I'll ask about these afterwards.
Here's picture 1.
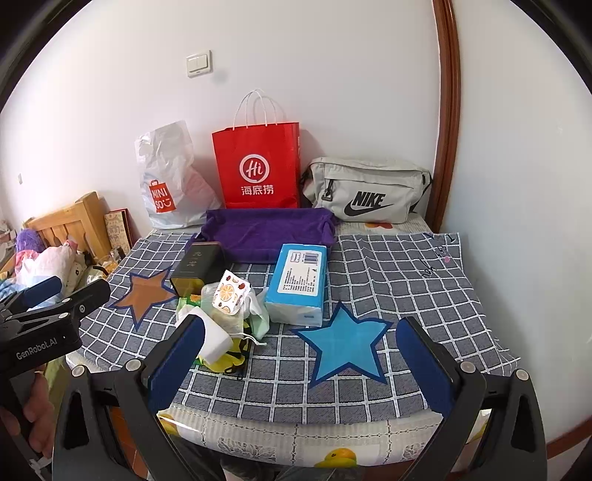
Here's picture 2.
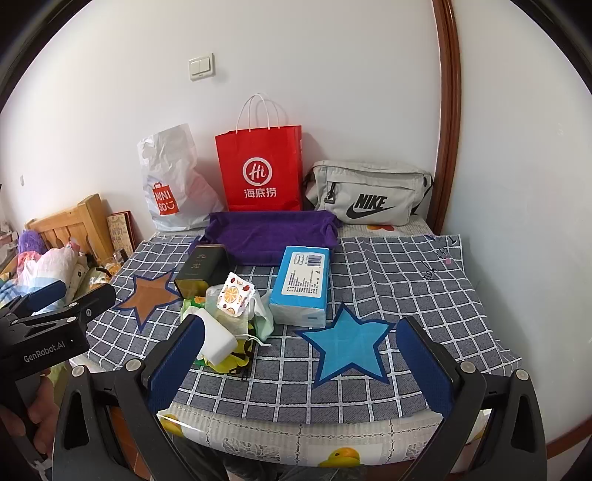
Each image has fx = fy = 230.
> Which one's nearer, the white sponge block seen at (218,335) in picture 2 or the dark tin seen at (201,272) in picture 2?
the white sponge block
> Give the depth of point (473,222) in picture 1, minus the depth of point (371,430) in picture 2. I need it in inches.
12.2 inches
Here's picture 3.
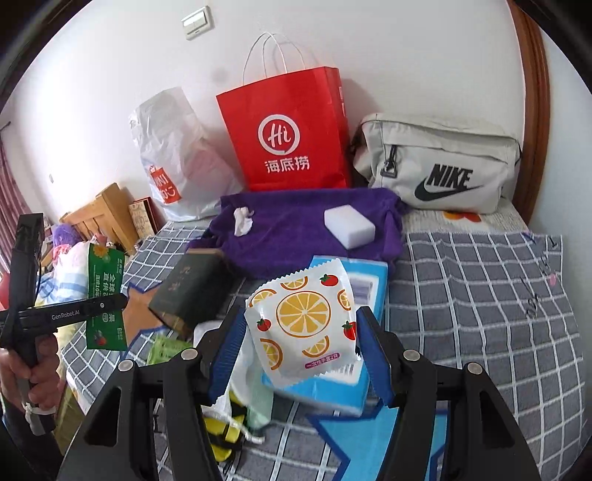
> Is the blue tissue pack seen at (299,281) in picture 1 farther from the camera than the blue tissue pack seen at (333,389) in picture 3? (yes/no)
yes
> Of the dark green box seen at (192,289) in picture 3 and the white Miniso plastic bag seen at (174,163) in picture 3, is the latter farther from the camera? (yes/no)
yes
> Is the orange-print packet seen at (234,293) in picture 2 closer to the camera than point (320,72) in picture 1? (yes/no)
yes
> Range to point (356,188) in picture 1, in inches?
23.5 inches
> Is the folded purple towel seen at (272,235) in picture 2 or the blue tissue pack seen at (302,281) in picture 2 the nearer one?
the blue tissue pack
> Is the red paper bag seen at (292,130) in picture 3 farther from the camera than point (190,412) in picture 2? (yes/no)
yes
